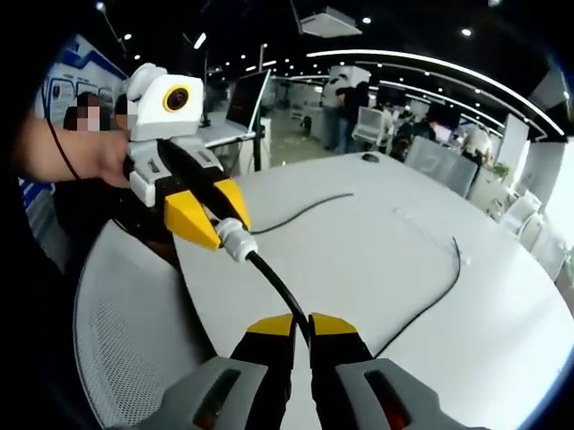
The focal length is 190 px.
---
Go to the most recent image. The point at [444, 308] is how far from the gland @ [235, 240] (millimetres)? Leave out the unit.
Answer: 418
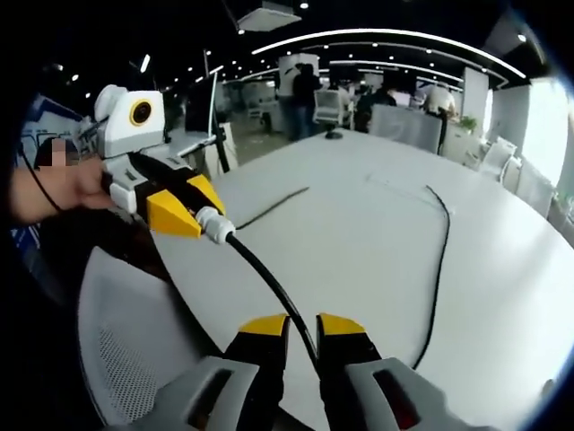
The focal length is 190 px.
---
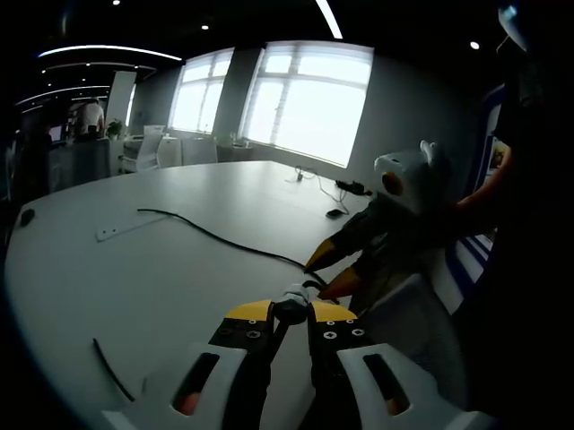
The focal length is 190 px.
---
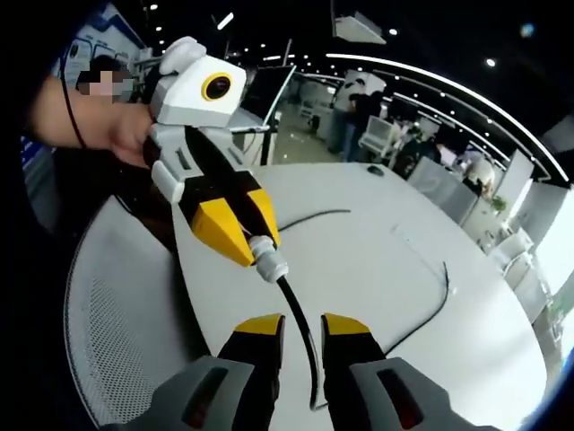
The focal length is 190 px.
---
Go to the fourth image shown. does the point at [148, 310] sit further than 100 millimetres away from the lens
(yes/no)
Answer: yes
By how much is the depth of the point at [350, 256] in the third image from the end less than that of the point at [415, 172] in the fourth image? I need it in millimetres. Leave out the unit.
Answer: 643
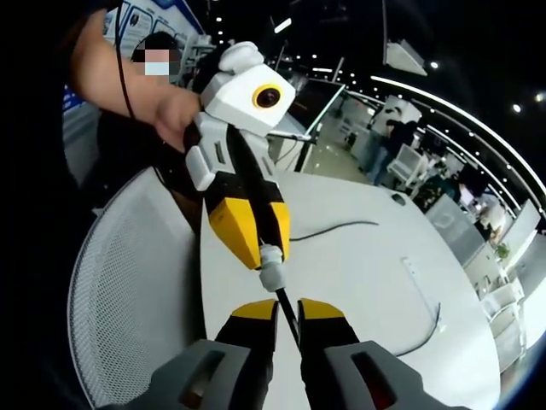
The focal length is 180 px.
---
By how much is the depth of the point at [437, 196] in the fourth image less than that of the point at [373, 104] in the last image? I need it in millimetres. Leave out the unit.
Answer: 2760
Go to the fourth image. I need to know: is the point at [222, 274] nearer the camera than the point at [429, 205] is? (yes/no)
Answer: yes
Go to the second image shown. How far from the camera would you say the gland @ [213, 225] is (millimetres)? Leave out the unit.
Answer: 122
